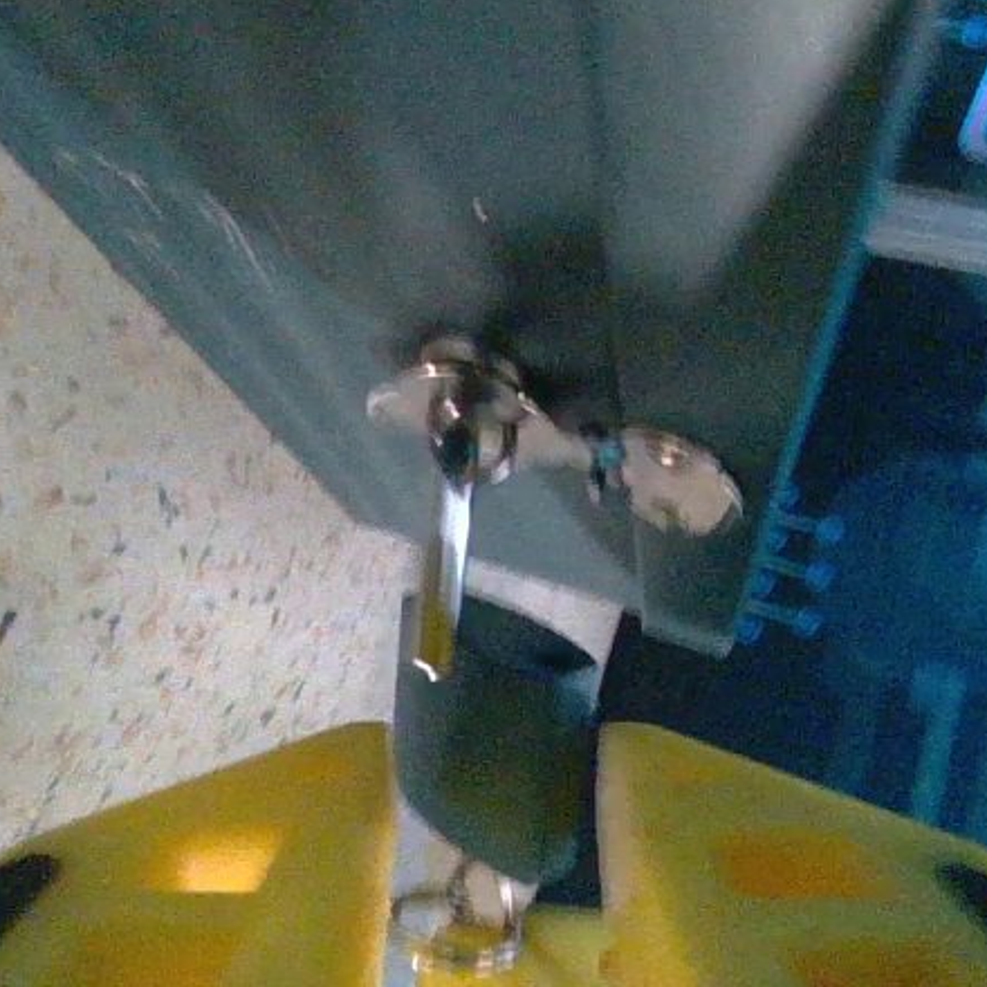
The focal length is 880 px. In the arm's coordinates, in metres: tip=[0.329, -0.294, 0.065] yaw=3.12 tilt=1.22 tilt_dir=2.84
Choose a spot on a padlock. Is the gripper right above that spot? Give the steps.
Padlock: at (483, 730)
Going straight down, the gripper lands at: (494, 768)
Gap right in the image ≈ 0.002 m
Gap up in the image ≈ 0.002 m
Image right, in the arm's axes = (cos(yaw), sin(yaw)) = (cos(3.12), sin(3.12)) = (-1.000, 0.022)
Image up, in the arm's axes = (-sin(yaw), cos(yaw)) = (-0.022, -1.000)
Move = gap right × image right + gap up × image up = 0.002 × (-1.000, 0.022) + 0.002 × (-0.022, -1.000) = (-0.002, -0.002) m
New position = tip + move = (0.329, -0.294) + (-0.002, -0.002) = (0.327, -0.296) m
Distance to move = √((-0.002)² + (-0.002)²) = 0.003 m
Lined up (within 0.02 m)? 0.003 < 0.02, so yes
